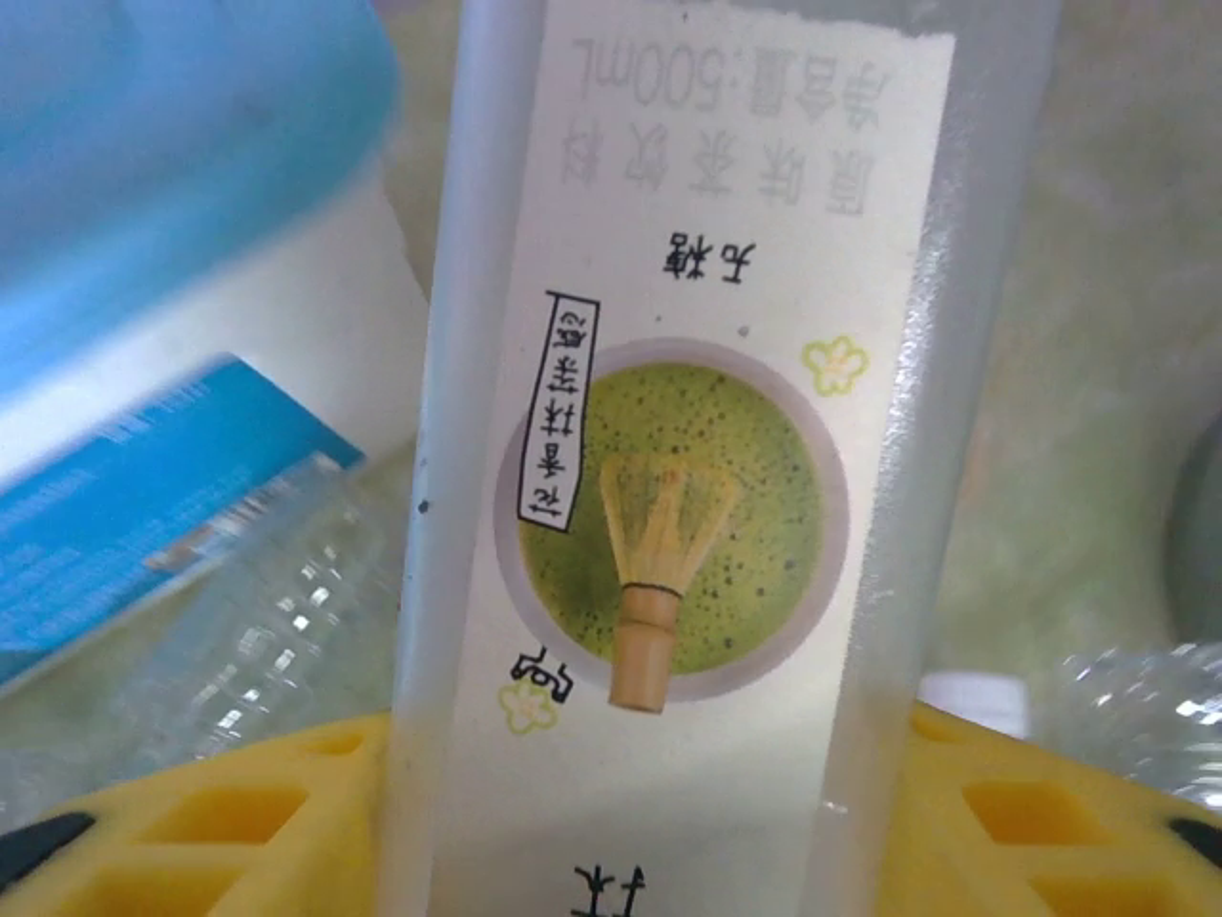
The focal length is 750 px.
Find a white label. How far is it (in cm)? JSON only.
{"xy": [732, 161], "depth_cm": 6.1}
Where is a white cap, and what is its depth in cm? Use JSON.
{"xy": [986, 698], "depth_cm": 22.1}
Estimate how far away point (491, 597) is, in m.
0.06
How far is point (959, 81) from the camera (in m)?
0.06
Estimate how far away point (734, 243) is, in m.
0.06
